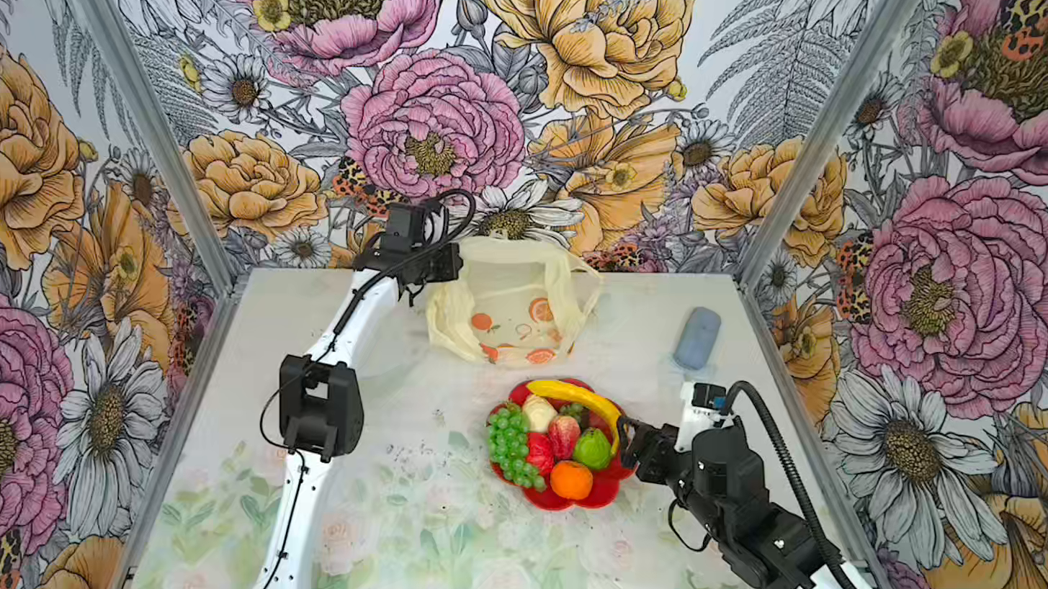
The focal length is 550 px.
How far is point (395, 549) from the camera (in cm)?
86.0
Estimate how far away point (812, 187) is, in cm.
105.4
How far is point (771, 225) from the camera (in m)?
1.140
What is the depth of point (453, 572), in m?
0.832
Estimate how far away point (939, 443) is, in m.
0.780
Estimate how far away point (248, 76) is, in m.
0.927
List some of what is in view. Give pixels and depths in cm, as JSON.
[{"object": "orange fake tangerine", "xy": [570, 479], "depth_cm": 87.1}, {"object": "green fake grapes", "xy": [508, 428], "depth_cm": 88.9}, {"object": "red fake cabbage", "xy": [540, 453], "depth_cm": 89.4}, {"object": "grey fabric glasses case", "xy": [695, 345], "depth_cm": 111.1}]
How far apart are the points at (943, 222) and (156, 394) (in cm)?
129.3
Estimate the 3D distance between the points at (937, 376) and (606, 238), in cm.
61.8
